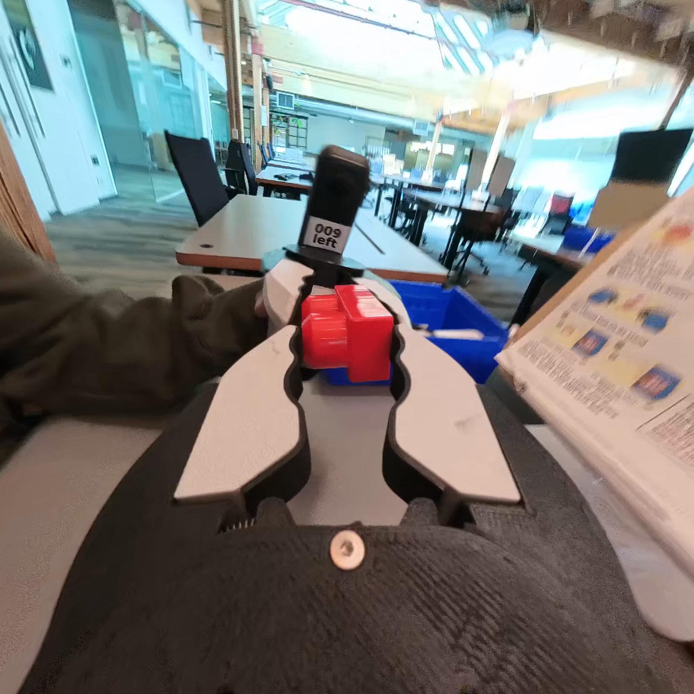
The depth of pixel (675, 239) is 0.28 m.
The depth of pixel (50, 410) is 0.33 m.
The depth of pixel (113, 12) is 3.55 m.
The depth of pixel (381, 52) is 4.86 m.
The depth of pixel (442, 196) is 3.65 m.
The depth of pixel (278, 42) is 4.73 m.
